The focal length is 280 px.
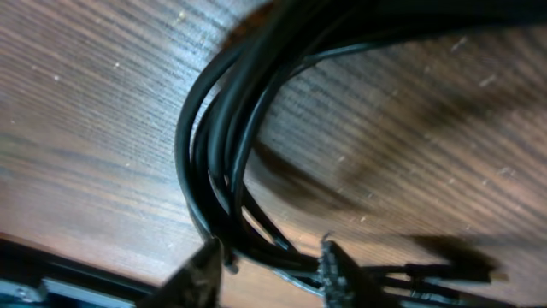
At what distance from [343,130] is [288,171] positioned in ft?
0.09

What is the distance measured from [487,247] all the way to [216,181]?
0.12 meters

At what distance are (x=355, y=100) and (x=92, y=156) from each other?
109 millimetres

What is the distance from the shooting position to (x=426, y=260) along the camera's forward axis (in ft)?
0.44

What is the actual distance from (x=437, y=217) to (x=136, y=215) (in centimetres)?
14.7

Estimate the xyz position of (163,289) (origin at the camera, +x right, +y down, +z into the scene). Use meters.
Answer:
(-0.024, 0.030, 0.061)

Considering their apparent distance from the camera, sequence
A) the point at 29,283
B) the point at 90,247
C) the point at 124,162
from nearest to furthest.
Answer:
the point at 124,162 < the point at 90,247 < the point at 29,283

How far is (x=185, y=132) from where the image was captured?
0.08 metres

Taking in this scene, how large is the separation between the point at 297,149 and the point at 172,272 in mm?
183

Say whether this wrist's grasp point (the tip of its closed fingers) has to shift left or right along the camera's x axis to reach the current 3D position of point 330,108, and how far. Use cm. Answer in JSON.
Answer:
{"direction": "right", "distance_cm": 1.7}

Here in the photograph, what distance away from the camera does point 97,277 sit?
263mm

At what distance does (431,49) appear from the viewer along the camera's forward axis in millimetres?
61

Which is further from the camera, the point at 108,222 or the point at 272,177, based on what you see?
the point at 108,222

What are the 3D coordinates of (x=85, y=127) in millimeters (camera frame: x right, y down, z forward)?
(-71, -10, 103)

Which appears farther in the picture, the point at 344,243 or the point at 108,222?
the point at 108,222

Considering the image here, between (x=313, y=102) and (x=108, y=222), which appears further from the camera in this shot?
(x=108, y=222)

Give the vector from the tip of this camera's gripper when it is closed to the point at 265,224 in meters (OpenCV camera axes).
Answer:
(-0.003, -0.005, 0.019)

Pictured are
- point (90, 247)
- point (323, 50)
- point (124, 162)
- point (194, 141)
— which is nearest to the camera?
point (323, 50)

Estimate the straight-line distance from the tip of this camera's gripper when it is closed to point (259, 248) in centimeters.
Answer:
0.9

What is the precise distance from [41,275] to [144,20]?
292 mm

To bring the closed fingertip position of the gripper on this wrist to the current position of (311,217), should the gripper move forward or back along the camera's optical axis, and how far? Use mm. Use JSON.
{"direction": "forward", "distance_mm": 27}

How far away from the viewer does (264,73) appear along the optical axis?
0.214ft

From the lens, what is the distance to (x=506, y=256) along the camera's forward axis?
118 millimetres

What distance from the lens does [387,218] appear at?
112mm

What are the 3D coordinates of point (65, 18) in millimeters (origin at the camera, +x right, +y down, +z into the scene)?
(-54, -35, 71)

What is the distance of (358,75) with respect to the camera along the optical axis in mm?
69

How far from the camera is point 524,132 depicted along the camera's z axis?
2.82 inches
